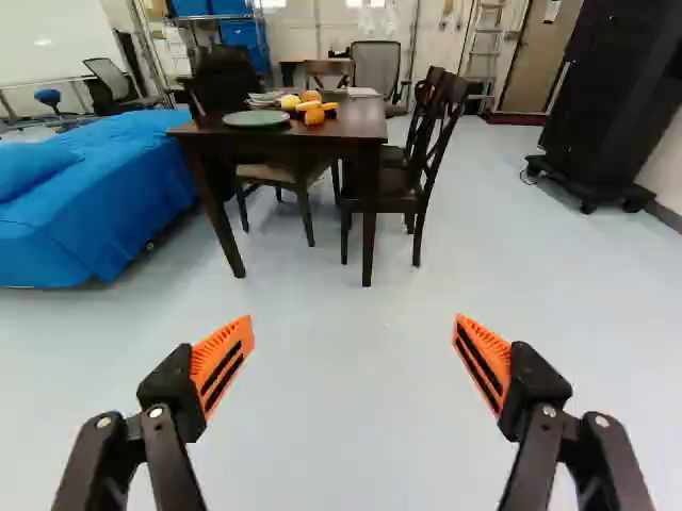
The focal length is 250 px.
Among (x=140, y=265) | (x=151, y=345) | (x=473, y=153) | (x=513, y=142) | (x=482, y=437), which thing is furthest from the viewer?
(x=513, y=142)

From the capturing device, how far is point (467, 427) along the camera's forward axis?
84.2 centimetres

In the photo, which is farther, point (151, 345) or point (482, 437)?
point (151, 345)

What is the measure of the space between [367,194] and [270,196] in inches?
53.32

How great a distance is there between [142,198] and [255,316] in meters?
0.922

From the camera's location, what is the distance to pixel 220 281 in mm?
1349

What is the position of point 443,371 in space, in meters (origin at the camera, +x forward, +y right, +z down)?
(0.987, 0.362, 0.407)

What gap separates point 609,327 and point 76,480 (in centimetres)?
167.0

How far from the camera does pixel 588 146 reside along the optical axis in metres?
1.846

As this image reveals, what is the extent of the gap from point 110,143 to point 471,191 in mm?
2565

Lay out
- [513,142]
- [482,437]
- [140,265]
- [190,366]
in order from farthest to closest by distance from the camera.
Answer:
[513,142] → [140,265] → [482,437] → [190,366]

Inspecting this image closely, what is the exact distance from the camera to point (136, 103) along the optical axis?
3366mm

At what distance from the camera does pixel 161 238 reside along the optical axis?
5.340 ft

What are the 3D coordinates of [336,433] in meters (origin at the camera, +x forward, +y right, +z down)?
(0.825, -0.047, 0.545)

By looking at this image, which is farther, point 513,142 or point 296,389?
point 513,142

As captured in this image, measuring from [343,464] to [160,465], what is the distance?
0.863 metres

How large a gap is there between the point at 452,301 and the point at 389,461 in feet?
2.444

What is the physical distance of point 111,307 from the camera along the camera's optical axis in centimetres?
119.3

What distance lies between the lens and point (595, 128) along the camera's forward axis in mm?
1793

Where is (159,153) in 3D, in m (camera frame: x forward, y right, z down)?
(1.428, -1.085, -0.640)

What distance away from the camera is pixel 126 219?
1.279 meters

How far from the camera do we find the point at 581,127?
1917 mm
